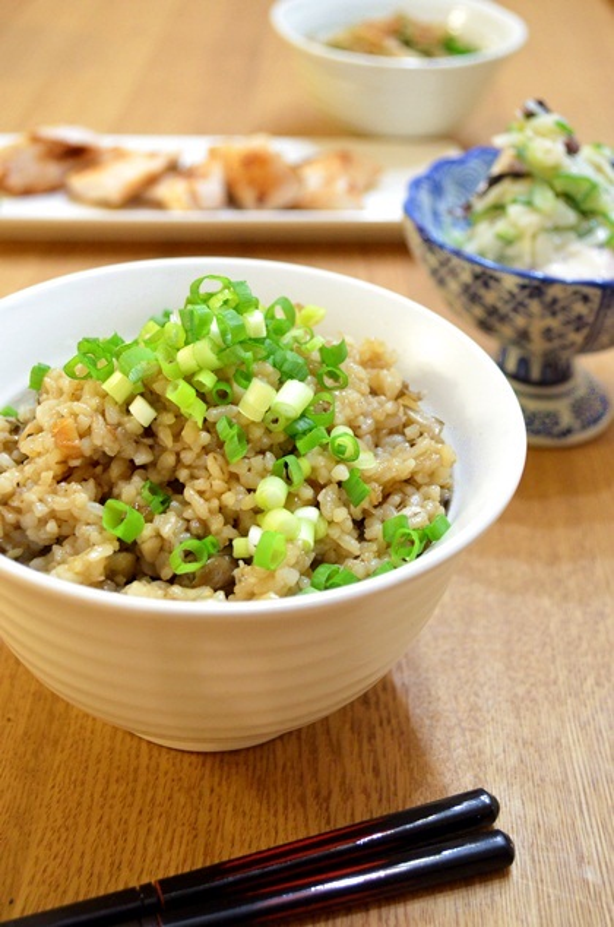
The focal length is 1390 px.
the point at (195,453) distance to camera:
32 cm
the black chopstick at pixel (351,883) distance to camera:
30 cm
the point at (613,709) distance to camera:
36 cm
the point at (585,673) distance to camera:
37 cm
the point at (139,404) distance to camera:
32 cm
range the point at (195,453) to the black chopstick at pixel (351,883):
10 cm
